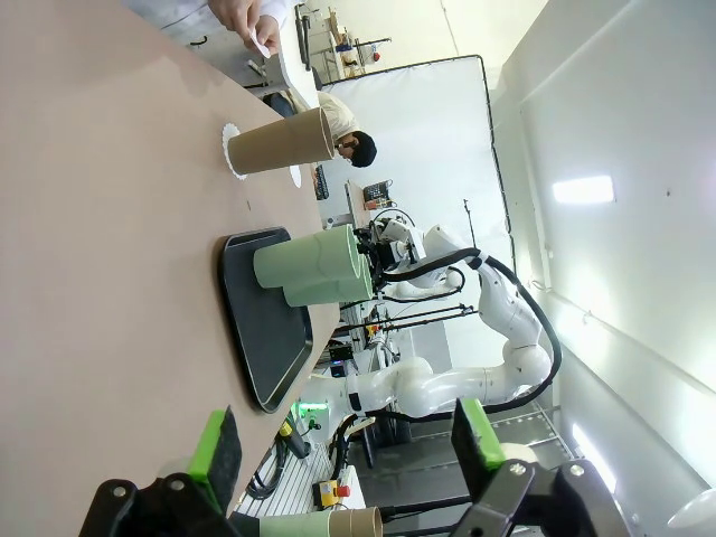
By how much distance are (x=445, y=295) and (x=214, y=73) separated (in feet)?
7.013

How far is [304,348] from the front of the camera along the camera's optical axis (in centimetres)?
80.4

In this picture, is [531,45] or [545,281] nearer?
[531,45]

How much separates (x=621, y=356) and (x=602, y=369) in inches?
15.15

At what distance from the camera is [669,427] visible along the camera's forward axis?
1.915 metres

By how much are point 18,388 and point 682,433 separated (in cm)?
288.3

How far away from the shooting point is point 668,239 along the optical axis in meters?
1.902

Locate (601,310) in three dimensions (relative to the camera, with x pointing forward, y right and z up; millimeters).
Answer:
(2910, 2021, -316)

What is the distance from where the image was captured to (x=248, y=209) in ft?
2.162

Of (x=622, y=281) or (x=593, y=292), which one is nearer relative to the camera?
(x=622, y=281)

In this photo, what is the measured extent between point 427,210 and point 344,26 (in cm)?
299.9

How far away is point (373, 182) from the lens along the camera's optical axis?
3595 mm

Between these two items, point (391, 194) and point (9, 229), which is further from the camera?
point (391, 194)

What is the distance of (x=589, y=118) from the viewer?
2588mm

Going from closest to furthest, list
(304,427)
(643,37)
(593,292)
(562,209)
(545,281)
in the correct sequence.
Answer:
(304,427)
(643,37)
(593,292)
(562,209)
(545,281)

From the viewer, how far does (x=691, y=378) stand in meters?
1.723

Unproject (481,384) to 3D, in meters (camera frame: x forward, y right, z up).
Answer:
(1.040, 0.342, -0.305)

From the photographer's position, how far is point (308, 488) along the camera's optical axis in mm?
1040

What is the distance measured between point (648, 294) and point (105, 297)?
113.16 inches

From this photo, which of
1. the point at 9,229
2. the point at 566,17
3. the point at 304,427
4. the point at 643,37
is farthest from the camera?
the point at 566,17

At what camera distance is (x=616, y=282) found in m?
2.614

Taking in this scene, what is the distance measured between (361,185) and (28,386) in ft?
11.533

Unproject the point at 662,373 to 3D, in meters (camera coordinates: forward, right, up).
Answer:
(2.043, 1.999, -0.658)
